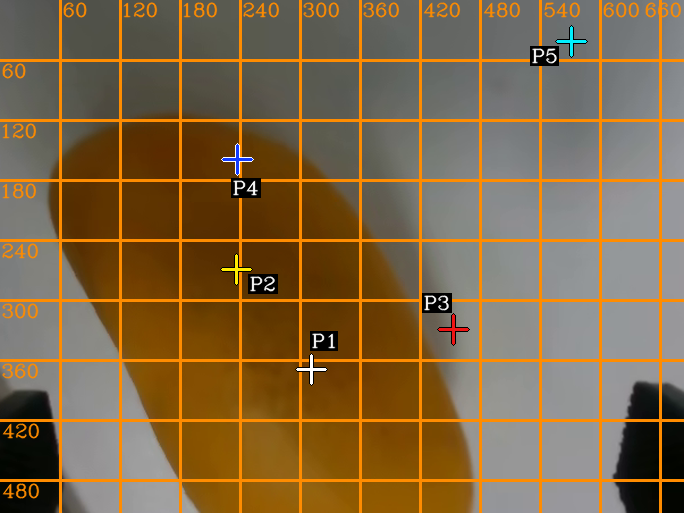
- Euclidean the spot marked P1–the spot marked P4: 4.3 centimetres
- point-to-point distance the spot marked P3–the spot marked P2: 8.1 centimetres
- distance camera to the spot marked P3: 18.8 centimetres
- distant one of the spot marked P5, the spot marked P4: the spot marked P5
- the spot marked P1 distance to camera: 12.9 centimetres
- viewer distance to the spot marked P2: 12.7 centimetres
